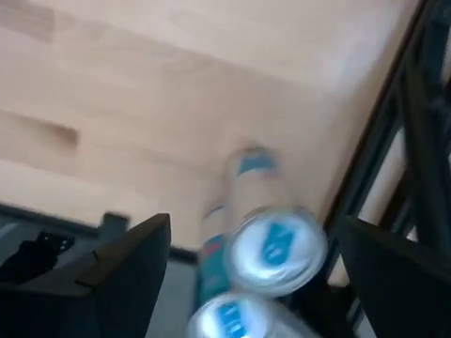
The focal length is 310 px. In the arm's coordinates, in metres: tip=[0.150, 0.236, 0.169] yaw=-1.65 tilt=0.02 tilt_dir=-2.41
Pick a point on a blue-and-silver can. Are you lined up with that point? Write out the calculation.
Blue-and-silver can: pixel (276, 248)
Going straight down, the gripper lands at: (235, 119)
Offset right in the image ≈ 0.017 m
Offset up in the image ≈ -0.042 m
Image right, in the arm's axes = (cos(yaw), sin(yaw)) = (cos(-1.65), sin(-1.65)) = (-0.079, -0.997)
Image up, in the arm's axes = (-sin(yaw), cos(yaw)) = (0.997, -0.079)
Move = offset right * image right + offset up * image up = 0.017 * (-0.079, -0.997) + (-0.042) * (0.997, -0.079) = (-0.043, -0.014) m
Target = tip + move = (0.150, 0.236) + (-0.043, -0.014) = (0.107, 0.222) m
Length of the move = sqrt((-0.043)^2 + (-0.014)^2) = 0.045 m
Lined up (within 0.02 m)? 0.045 >= 0.02, so no
